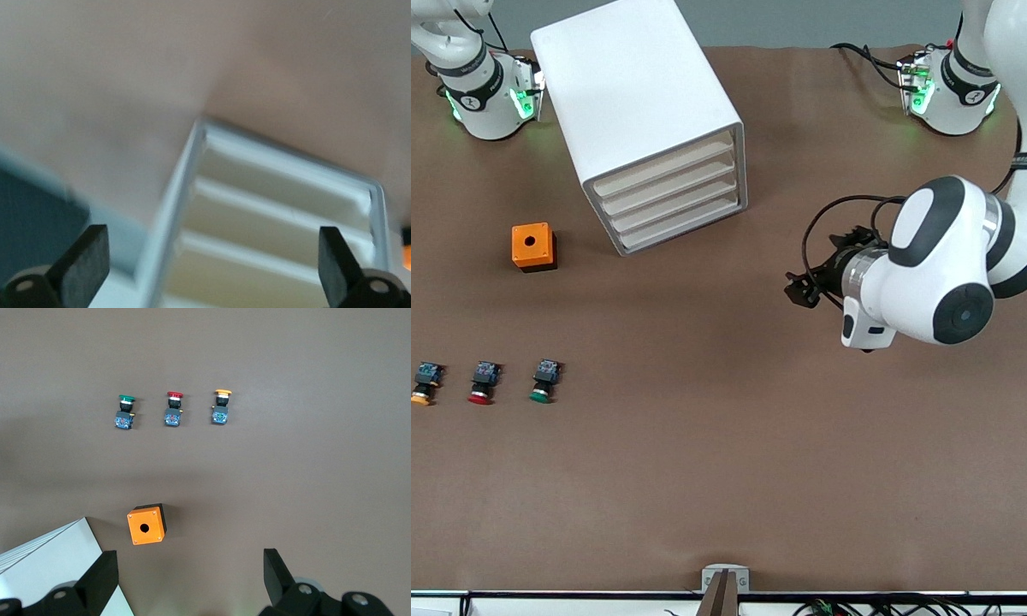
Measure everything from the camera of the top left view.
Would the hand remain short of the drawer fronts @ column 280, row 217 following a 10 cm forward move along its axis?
Yes.
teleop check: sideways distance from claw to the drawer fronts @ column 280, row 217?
Around 6 cm to the right.
